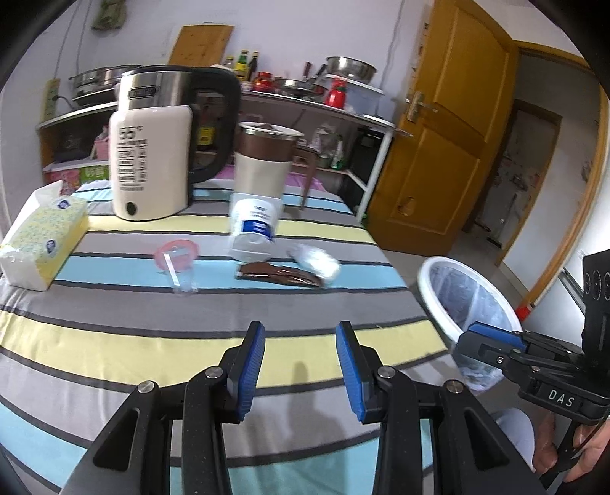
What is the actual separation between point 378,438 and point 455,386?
11.3 centimetres

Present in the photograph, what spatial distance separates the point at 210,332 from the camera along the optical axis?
18.0cm

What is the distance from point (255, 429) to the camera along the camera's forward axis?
0.127 metres

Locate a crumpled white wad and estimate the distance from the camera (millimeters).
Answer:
[313, 261], 254 millimeters

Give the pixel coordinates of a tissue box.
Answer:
(41, 235)

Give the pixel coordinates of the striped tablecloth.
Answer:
(114, 335)

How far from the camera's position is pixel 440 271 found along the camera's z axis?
15.54 inches

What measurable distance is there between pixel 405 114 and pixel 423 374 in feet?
3.983

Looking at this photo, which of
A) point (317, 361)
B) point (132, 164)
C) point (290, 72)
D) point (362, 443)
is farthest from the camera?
point (290, 72)

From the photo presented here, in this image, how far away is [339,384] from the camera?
0.169 metres

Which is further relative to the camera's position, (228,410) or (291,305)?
(291,305)

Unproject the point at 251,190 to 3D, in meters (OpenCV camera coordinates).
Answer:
(-0.069, -0.103, 0.305)

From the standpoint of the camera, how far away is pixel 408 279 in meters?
1.269

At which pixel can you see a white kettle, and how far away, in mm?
(150,159), 232 mm

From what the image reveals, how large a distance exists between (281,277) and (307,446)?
0.542ft

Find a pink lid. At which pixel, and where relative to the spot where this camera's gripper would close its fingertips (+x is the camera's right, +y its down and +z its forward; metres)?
[177, 259], offset (-0.116, -0.040, 0.068)

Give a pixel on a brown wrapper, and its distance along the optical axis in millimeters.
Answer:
(277, 274), 244 millimeters

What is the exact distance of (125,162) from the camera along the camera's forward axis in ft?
0.713

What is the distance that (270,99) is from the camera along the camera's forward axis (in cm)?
75.9

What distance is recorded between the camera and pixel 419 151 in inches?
41.17

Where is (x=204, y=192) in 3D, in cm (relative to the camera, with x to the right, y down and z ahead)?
(-17.6, -13.3, 38.2)

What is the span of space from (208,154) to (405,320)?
1.184 meters

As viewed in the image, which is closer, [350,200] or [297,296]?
[297,296]
